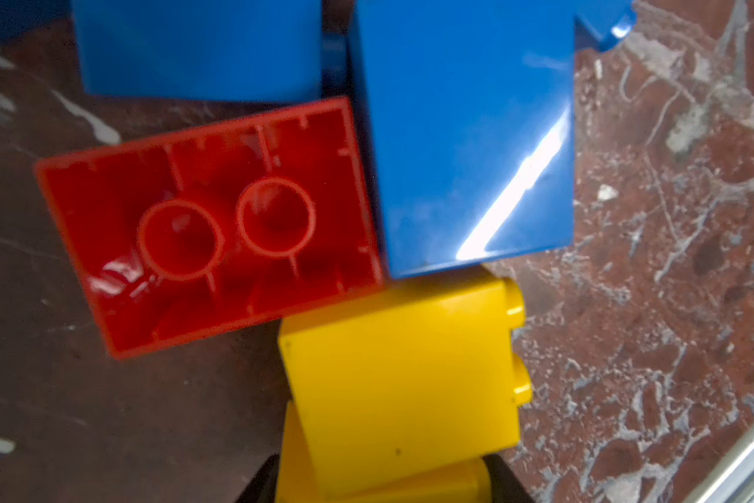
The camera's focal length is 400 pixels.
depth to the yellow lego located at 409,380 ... 7 centimetres
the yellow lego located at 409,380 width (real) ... 4 centimetres
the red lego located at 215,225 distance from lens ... 7 centimetres
